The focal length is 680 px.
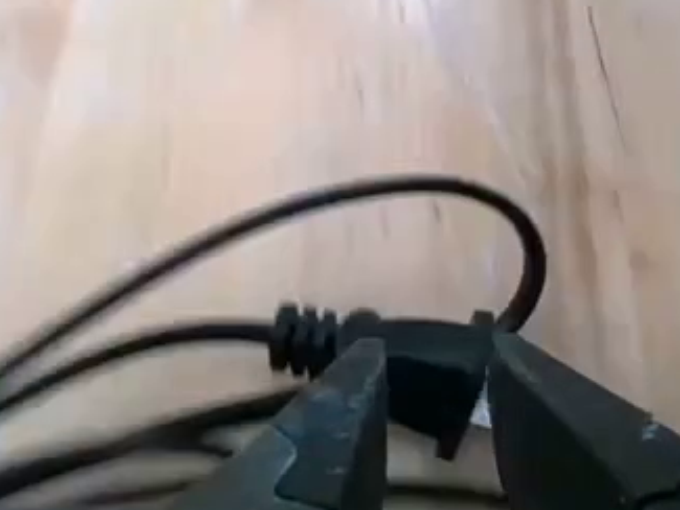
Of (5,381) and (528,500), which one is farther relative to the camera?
(5,381)

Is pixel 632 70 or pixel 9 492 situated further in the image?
pixel 632 70

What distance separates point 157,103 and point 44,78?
0.028 meters

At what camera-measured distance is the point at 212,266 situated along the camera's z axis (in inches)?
5.74

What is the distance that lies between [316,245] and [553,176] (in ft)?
0.186

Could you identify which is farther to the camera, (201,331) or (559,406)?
(201,331)

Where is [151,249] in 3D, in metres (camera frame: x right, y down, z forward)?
(-0.040, -0.001, 0.147)

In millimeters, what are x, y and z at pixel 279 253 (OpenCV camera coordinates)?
(-13, 0, 147)

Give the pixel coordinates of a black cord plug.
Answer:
[427, 375]

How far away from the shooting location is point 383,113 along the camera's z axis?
0.530ft

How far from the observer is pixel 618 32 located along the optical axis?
6.82 inches

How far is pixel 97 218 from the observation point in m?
0.151

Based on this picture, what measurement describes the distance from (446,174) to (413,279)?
27 mm

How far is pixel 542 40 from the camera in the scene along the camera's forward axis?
17.2 centimetres

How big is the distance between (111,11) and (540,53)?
108 millimetres

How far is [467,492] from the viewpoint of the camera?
0.124 meters

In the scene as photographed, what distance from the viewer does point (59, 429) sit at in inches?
5.20

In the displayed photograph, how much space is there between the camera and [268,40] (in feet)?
0.559
